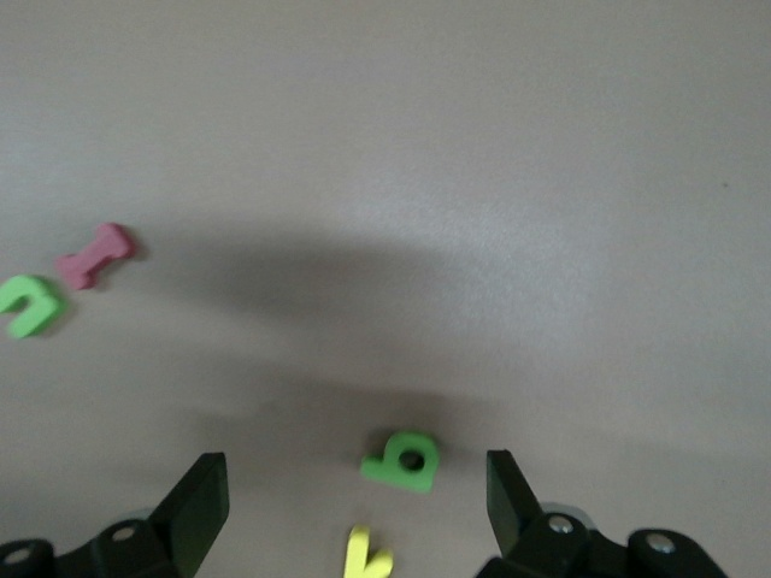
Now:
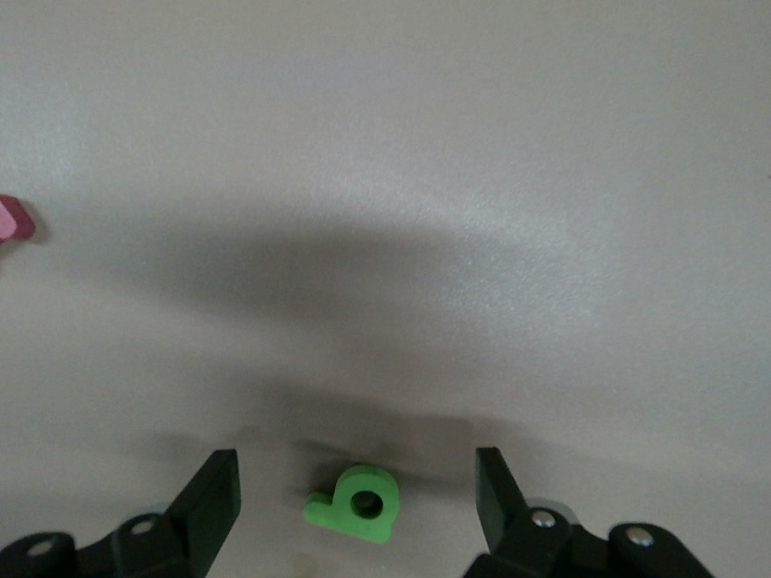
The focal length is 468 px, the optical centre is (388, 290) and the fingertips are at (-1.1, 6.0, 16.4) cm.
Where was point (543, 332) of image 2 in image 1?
[548, 318]
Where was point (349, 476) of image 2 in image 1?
[396, 437]
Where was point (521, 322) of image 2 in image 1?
[529, 310]
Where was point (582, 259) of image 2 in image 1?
[576, 257]
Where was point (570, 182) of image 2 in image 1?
[564, 195]
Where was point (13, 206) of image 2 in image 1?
[121, 232]
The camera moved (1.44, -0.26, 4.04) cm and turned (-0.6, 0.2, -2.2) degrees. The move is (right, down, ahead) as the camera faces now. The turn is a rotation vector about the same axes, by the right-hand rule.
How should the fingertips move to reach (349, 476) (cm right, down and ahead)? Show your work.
In image 1: (396, 437)
Lens distortion: small
Corrected for the turn = (396, 437) rotated by (0.6, -0.2, 2.2) degrees = (389, 432)
Shift in y = 432 - 476 = -44 px
Pixels from centre = 432 - 290 = 142 px
Depth = (focal length * move down - pixels from centre * move ahead) / shift = (468 * (-0.26) - 142 * 4.04) / (-44) = (-121.68 - 573.68) / (-44) = -695.36 / (-44) = 15.8 cm
Right of the camera = (x - centre x) * depth / focal length = (349 - 388) * 15.8 / 468 = -1.3 cm
Down from the camera = (y - centre y) * depth / focal length = (476 - 290) * 15.8 / 468 = 6.3 cm
Offset = (right, down, depth) - fingertips = (-1.3, 6.3, 15.8) - (-1.1, 6.0, 16.4) = (-0.2, 0.3, -0.6) cm
Between the fingers? yes
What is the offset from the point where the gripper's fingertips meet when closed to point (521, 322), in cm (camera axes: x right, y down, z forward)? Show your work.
In image 1: (529, 310)
Lens distortion: small
Corrected for the turn = (529, 310) rotated by (0.6, -0.2, 2.2) degrees = (526, 310)
Shift in y = 310 - 322 = -12 px
Pixels from centre = 310 - 290 = 20 px
Depth = (focal length * move down - pixels from centre * move ahead) / shift = (468 * (-0.26) - 20 * 4.04) / (-12) = (-121.68 - 80.8) / (-12) = -202.48 / (-12) = 16.9 cm
Right of the camera = (x - centre x) * depth / focal length = (521 - 388) * 16.9 / 468 = 4.8 cm
Down from the camera = (y - centre y) * depth / focal length = (322 - 290) * 16.9 / 468 = 1.2 cm
Offset = (right, down, depth) - fingertips = (4.8, 1.2, 16.9) - (-1.1, 6.0, 16.4) = (5.9, -4.8, 0.5) cm
Between the fingers? no
